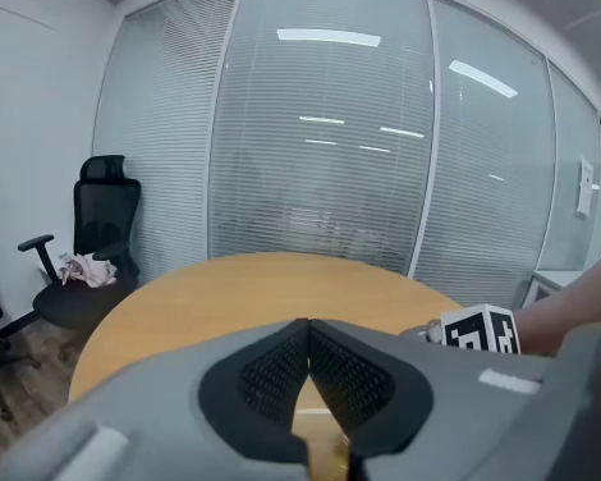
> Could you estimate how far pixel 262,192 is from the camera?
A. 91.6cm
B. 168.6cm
A. 91.6cm
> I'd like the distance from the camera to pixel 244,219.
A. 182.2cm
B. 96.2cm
B. 96.2cm
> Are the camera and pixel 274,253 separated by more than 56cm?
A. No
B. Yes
B. Yes
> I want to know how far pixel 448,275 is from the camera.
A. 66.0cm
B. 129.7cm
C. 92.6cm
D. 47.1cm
C. 92.6cm
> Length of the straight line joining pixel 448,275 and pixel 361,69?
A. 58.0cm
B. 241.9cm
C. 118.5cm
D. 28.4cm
C. 118.5cm
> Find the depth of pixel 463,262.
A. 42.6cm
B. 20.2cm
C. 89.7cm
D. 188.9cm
C. 89.7cm
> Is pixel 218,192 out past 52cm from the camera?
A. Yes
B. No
A. Yes
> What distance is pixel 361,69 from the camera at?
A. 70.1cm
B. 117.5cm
A. 70.1cm
